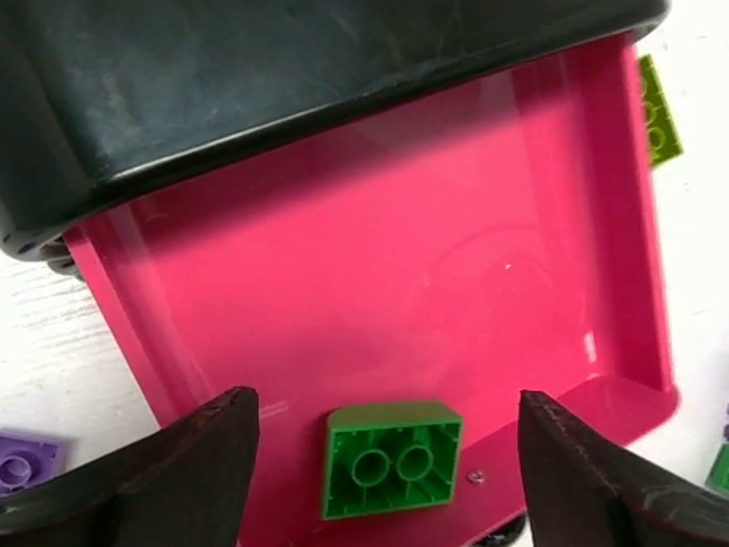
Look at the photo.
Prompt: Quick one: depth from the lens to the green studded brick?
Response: 20.4 cm

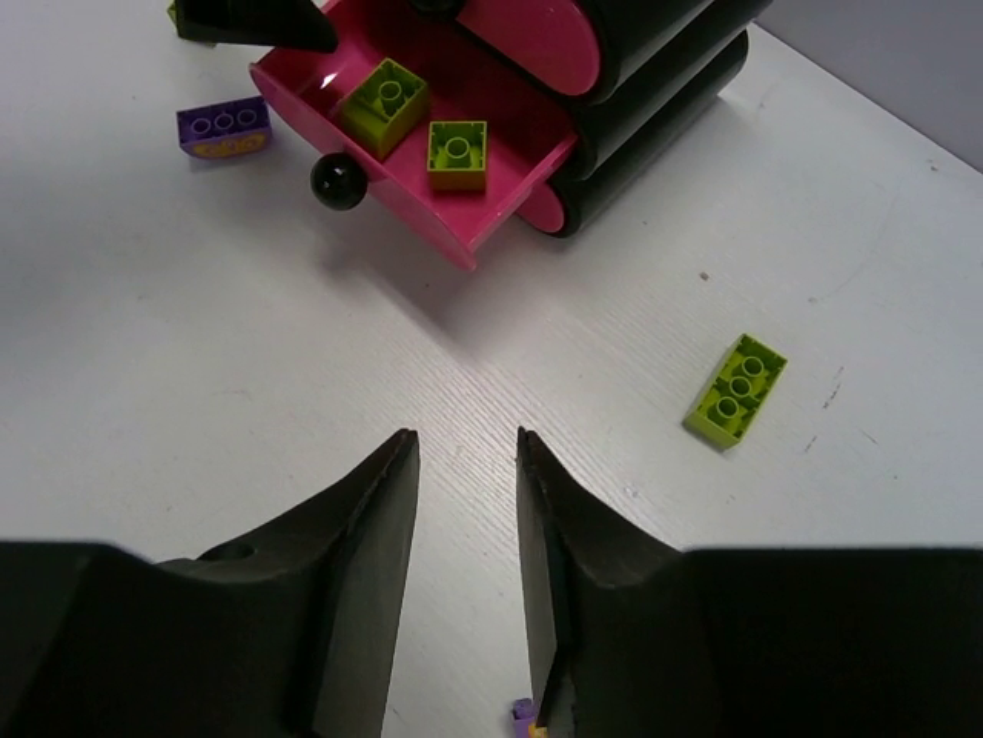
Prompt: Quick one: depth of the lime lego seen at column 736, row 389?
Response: 36.6 cm

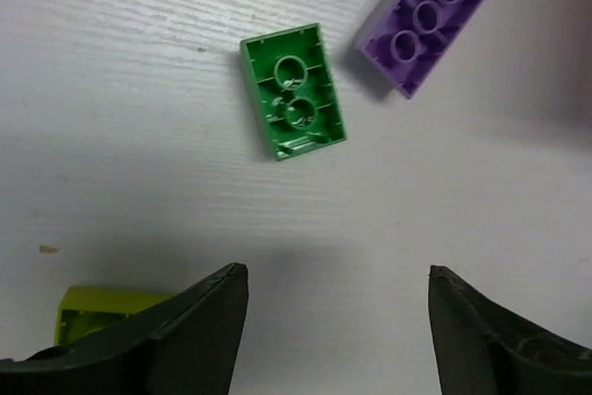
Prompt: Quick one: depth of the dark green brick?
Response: 18.4 cm

